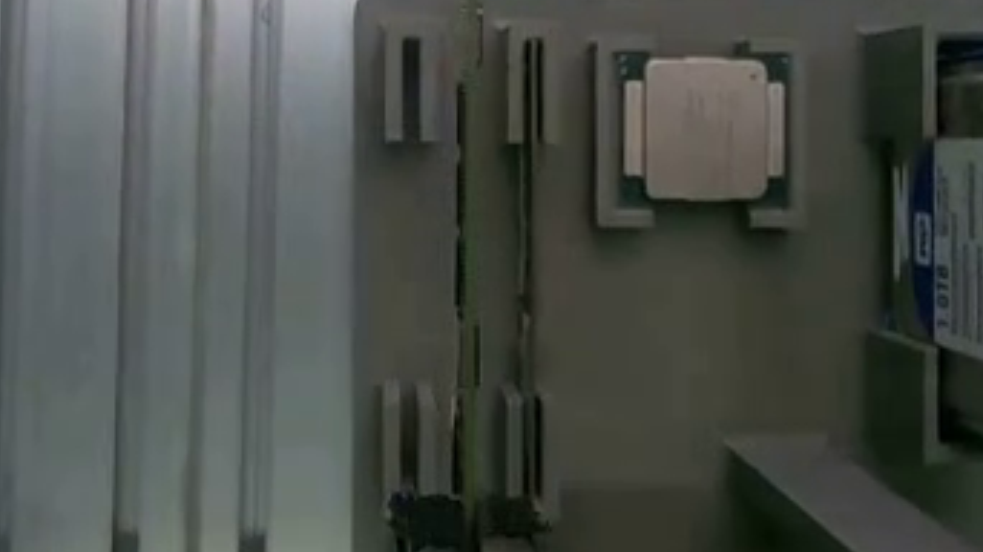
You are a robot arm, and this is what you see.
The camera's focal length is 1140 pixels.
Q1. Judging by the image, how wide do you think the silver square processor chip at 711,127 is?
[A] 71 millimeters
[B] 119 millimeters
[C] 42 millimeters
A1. C

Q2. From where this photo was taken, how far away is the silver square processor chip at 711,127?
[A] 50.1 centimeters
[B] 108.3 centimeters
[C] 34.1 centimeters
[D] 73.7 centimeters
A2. C

